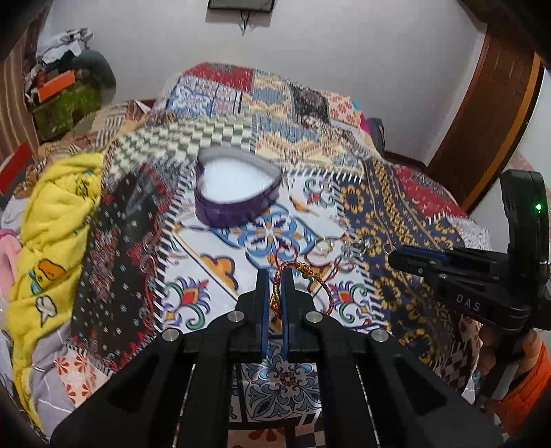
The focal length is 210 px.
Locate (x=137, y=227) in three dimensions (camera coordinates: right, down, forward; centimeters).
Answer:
(-15.1, 0.6, 19.5)

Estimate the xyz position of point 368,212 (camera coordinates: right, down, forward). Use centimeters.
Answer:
(13.3, -1.4, 28.6)

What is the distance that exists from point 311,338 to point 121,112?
107.7cm

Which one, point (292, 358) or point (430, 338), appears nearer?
point (292, 358)

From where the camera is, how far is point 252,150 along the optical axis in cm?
29.0

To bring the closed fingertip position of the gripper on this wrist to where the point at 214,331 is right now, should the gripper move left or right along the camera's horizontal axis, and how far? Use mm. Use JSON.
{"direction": "left", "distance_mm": 23}

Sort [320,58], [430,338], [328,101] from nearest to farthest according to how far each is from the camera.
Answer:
1. [430,338]
2. [328,101]
3. [320,58]

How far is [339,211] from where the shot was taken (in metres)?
0.27

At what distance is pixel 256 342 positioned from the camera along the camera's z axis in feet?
0.23

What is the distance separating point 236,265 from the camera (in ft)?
0.57

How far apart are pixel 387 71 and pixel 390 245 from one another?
1.66 m

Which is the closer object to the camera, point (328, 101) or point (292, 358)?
point (292, 358)

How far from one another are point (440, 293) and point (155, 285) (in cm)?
22.2

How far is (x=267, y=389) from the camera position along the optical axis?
0.11 m

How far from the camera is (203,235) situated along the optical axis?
7.47 inches

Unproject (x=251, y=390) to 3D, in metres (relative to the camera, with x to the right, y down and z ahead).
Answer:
(-0.017, 0.116, 0.111)

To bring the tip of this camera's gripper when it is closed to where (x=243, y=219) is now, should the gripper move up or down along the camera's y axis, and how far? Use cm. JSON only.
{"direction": "up", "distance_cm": 3.7}

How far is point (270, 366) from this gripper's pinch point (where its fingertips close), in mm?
68

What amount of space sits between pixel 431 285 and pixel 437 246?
0.498 ft

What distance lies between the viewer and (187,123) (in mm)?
306

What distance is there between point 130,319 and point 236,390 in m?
0.11

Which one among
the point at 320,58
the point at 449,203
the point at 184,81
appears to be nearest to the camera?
the point at 449,203

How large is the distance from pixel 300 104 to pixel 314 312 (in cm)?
70.7

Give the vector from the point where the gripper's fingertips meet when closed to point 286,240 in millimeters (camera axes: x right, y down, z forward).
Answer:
(10, -17, 82)

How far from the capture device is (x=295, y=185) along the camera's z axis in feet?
0.92

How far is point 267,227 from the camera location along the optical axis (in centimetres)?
21.5

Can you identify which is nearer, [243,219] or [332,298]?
[332,298]
